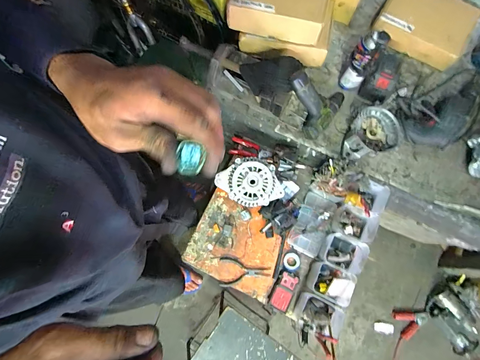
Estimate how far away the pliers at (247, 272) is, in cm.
81.1
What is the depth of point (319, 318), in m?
0.708
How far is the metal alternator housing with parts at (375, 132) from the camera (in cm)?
80.2
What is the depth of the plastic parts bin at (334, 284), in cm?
76.8
